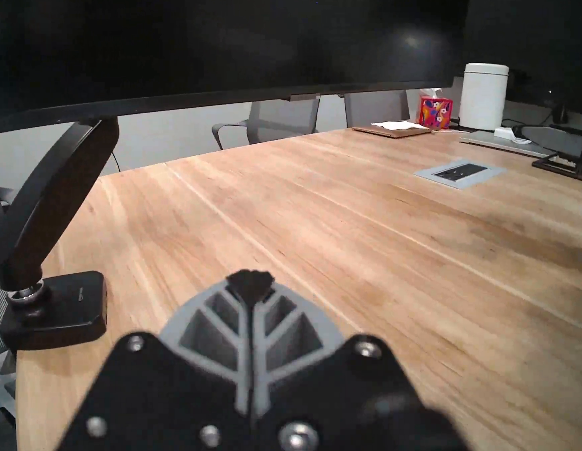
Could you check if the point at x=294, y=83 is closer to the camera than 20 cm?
no

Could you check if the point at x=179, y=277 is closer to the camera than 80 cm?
yes

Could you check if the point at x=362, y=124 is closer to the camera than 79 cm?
no

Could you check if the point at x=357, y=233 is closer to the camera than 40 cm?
no

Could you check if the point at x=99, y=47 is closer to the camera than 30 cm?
yes

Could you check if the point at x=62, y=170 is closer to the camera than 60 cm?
yes

